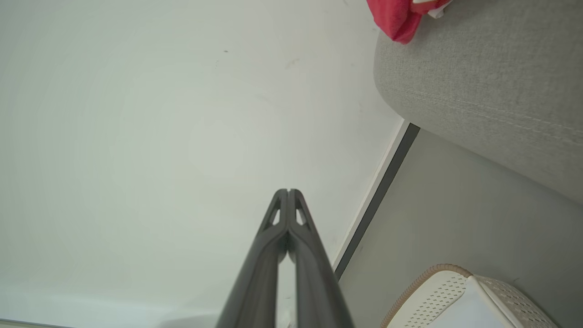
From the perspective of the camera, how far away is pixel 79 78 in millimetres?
527

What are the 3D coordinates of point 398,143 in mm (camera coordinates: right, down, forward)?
(335, -120, 681)

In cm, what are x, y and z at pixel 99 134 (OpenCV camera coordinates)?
(-52.5, -13.1, 59.6)

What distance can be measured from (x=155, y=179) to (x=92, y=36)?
384 millimetres

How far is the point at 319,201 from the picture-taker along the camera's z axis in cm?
76.4

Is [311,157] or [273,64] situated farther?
[311,157]

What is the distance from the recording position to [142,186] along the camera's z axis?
0.680m

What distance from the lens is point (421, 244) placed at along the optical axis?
607 millimetres

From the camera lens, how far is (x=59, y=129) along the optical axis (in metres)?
0.578

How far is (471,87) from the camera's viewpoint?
0.185m

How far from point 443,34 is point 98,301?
1344 millimetres

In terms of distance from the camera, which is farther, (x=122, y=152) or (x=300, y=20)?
(x=122, y=152)

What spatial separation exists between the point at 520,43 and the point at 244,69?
0.534m

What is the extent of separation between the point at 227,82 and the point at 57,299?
1154 mm

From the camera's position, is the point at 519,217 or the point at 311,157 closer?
the point at 519,217

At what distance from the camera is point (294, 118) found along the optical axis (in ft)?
2.053

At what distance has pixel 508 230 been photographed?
408 millimetres

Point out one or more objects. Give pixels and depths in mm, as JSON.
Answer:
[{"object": "basket", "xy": [437, 291], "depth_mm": 415}, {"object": "clothing", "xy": [398, 16], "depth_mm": 209}, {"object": "seat", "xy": [478, 91], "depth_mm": 179}]
